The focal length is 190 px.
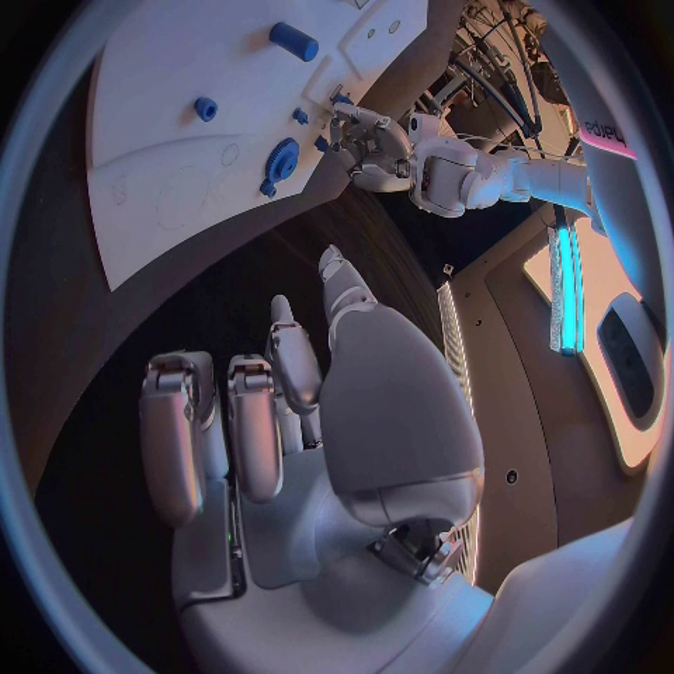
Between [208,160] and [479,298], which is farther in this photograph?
[479,298]

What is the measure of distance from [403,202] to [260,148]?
102.70 inches

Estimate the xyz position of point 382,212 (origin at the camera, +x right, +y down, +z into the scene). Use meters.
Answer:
(0.662, -1.300, 2.223)

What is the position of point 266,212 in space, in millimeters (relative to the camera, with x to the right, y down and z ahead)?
(-133, -200, 337)

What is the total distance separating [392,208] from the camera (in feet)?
7.46

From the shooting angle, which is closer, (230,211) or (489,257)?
(230,211)

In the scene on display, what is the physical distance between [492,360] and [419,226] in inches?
66.60

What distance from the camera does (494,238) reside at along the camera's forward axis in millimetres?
2015

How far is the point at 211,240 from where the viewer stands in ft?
0.79

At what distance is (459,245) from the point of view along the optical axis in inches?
87.65

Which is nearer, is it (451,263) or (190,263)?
(190,263)

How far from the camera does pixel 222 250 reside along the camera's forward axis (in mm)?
291

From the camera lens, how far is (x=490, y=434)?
104.6 centimetres

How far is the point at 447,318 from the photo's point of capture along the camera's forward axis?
85.19 inches

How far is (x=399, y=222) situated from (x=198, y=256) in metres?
2.64

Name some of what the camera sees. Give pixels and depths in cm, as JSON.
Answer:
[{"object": "disc", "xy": [281, 160], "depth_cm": 21.8}]

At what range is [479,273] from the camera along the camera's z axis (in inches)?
79.43

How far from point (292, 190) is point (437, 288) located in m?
2.80
